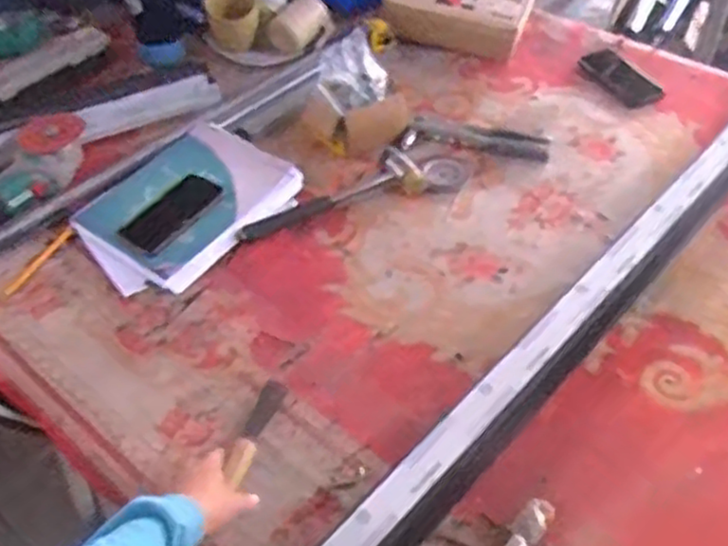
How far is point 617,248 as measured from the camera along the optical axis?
2.963 feet

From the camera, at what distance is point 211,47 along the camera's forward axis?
1.336m

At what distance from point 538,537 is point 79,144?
2.867 feet

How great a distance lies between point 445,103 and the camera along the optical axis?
4.048 feet

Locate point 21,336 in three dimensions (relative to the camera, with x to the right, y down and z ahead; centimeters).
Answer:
(-46.1, 8.5, 94.4)

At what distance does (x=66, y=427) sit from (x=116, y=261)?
0.250m

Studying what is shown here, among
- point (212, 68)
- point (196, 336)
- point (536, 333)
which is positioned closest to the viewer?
point (536, 333)

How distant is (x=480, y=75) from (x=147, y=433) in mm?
863

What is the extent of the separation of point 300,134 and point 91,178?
33.4 cm

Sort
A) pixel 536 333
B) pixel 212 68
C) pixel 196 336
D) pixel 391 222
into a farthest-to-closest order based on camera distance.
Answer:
pixel 212 68, pixel 391 222, pixel 196 336, pixel 536 333

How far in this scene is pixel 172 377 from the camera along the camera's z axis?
2.886 feet

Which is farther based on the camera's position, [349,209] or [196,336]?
[349,209]

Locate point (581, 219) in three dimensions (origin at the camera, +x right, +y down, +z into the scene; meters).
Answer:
(0.323, -0.080, 1.042)

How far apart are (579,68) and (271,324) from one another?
0.784 m

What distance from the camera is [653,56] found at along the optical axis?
1312 millimetres

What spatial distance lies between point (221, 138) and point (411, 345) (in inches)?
19.44

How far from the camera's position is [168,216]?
1.035 metres

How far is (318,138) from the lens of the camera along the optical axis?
1.107 metres

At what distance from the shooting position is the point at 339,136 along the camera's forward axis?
1.107 metres

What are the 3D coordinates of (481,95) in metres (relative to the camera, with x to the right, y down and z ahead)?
(0.209, -0.317, 1.251)

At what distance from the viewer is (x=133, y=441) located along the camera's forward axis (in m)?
0.804

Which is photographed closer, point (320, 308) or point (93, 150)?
point (320, 308)

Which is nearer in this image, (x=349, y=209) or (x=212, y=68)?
(x=349, y=209)
